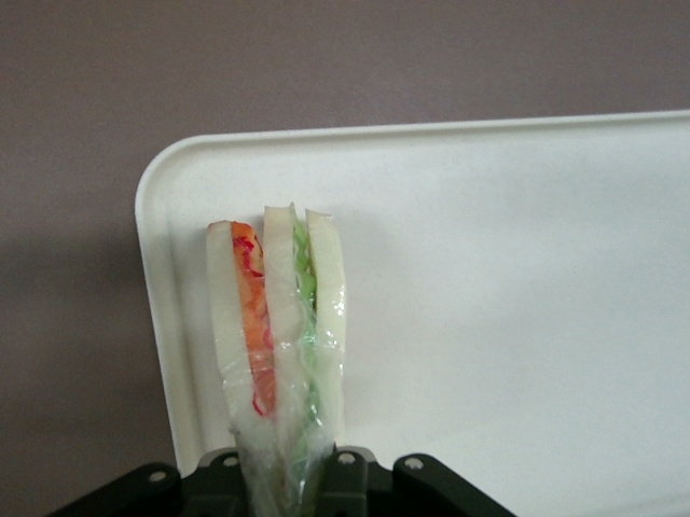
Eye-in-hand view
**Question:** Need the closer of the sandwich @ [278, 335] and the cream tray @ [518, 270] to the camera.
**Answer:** the sandwich

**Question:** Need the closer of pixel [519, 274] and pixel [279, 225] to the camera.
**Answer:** pixel [279, 225]

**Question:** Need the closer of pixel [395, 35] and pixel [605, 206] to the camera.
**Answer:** pixel [395, 35]

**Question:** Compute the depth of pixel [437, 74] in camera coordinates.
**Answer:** 21.4 cm

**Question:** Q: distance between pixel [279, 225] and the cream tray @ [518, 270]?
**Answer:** 14.2 cm

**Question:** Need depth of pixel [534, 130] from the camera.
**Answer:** 22.7 cm

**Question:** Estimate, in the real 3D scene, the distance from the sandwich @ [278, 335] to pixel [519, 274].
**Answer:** 15.7 cm

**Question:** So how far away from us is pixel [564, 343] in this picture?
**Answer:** 24.6 cm

